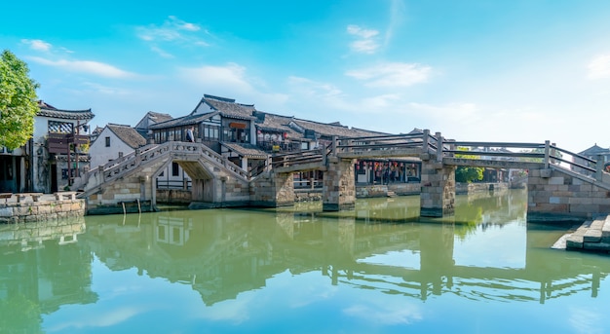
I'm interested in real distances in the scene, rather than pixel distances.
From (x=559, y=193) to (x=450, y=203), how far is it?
13.6 ft

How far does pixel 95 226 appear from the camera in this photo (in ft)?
45.2

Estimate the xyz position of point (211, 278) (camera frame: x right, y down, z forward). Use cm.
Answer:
(-178, 215, 733)

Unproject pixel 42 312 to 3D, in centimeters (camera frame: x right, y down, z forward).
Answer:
(-389, 215, 565)

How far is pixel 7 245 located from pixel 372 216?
1322 cm

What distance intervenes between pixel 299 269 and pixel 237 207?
12549mm

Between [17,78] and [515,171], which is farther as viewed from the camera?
[515,171]

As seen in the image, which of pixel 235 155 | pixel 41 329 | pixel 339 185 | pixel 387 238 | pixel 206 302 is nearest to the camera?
pixel 41 329

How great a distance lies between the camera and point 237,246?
10594mm

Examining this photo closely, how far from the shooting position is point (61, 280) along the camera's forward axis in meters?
7.32

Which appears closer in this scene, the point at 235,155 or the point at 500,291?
the point at 500,291

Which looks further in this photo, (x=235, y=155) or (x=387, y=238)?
(x=235, y=155)

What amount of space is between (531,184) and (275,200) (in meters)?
11.6

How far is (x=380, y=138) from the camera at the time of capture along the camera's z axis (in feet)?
54.3

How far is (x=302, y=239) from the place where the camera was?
11.7 meters

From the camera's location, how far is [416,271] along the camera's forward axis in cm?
789

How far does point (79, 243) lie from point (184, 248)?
10.2ft

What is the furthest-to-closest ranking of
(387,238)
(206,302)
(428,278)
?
(387,238), (428,278), (206,302)

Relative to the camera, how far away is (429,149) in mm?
15148

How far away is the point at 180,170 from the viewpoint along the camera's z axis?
83.9 feet

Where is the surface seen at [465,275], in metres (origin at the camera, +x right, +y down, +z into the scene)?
(3.13, 2.11, 7.45)

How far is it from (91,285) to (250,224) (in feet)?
26.1

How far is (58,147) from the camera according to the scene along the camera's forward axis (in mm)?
23000
